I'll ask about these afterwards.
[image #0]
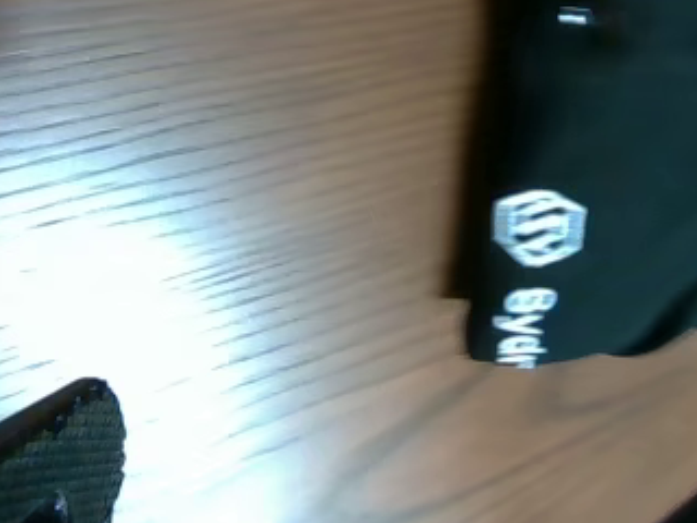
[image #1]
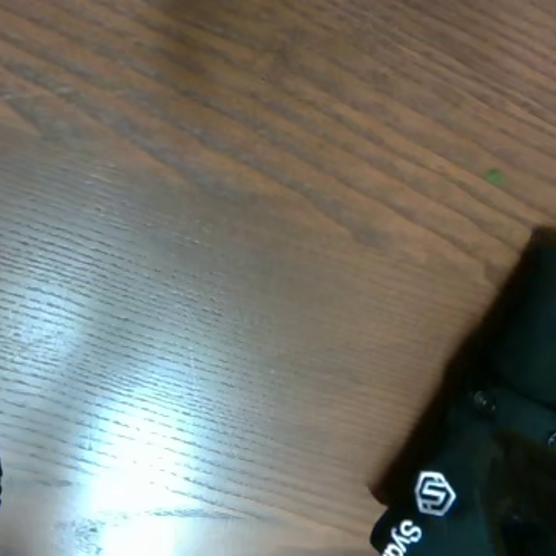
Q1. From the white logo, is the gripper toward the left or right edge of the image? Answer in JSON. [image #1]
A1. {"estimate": "left"}

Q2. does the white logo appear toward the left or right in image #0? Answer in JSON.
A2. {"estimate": "right"}

